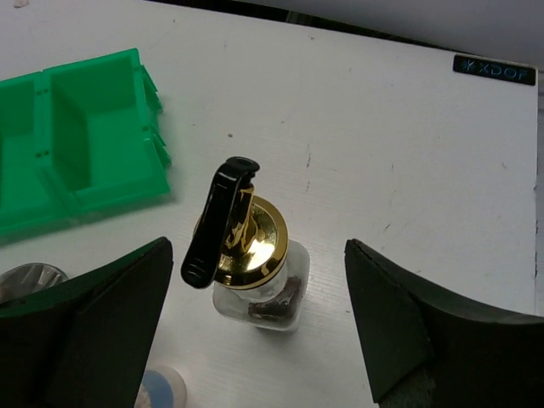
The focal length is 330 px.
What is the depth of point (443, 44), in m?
0.497
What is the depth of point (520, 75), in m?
0.460
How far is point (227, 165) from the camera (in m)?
0.091
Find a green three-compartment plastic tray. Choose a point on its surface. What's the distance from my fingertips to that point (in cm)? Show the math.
Where the fingertips would meet: at (258, 246), depth ≈ 14.9 cm
Green three-compartment plastic tray: at (82, 144), depth ≈ 43.6 cm
Ahead = object depth - fingertip depth = 43.6 - 14.9 = 28.7 cm
Right of the fingertips ≈ -24.5 cm
Down from the fingertips ≈ -10.1 cm
Total distance = √(ahead² + right² + down²) = √(28.7² + (-24.5)² + (-10.1)²) = 39.1 cm
